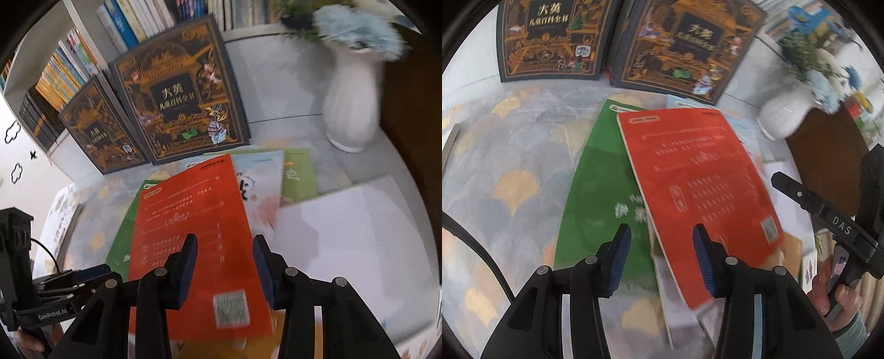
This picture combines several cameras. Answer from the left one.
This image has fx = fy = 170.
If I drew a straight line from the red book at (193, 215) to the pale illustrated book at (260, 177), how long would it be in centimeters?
That's roughly 9.0 cm.
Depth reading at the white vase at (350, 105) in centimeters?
It's 15.2 cm away.
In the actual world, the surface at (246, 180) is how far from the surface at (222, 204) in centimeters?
~3.9 cm
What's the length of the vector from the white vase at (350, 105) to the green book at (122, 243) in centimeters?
~39.2 cm
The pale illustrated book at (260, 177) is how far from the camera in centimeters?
Around 19.7 cm.
